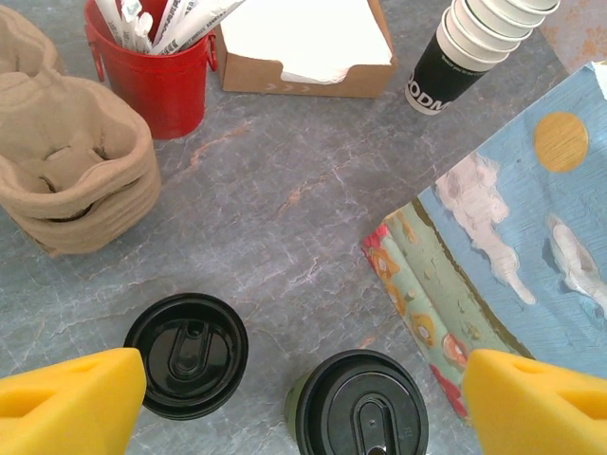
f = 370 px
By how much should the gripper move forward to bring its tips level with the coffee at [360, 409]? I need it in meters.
0.089

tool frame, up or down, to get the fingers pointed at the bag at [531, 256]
down

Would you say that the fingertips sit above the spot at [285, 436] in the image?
yes

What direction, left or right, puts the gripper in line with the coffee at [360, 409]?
right

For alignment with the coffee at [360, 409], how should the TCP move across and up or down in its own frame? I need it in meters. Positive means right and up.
(0.036, -0.130)

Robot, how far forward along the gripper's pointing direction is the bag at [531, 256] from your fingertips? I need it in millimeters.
121

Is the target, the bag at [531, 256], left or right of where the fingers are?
right

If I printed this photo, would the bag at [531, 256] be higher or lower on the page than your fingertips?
higher

